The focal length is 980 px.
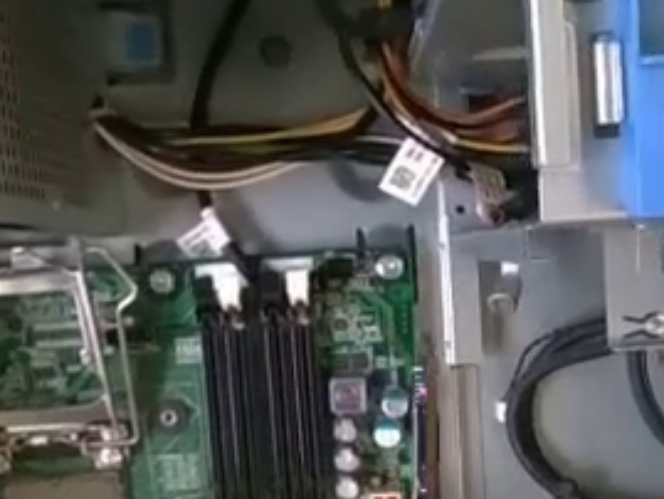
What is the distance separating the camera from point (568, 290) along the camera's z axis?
0.32 metres

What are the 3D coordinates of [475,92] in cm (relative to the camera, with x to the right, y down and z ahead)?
(4.3, -4.7, 30.0)

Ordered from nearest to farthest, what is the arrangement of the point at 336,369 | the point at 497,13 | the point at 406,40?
the point at 497,13
the point at 406,40
the point at 336,369

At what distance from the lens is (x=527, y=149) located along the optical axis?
284 millimetres

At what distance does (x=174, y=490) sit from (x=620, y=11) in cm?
21.4

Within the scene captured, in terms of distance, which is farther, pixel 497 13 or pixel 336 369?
pixel 336 369

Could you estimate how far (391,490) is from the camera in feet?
1.00

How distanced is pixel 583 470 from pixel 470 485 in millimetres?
40

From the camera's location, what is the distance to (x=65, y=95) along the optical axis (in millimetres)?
272

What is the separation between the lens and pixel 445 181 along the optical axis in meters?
0.31

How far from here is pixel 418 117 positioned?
0.907 feet

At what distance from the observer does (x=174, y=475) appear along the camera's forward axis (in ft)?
1.02

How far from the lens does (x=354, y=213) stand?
32.0cm

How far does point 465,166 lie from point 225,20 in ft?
0.31

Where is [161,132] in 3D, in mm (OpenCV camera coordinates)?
(-52, -35, 305)

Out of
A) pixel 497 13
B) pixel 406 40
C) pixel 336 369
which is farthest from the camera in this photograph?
pixel 336 369

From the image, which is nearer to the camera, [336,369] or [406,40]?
[406,40]

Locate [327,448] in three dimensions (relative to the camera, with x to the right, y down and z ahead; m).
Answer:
(-0.001, 0.063, 0.304)

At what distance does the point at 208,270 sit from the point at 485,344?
0.312 feet

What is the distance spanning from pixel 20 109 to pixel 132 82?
9.2 centimetres

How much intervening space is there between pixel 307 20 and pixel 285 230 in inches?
2.64

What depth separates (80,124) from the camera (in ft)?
0.93
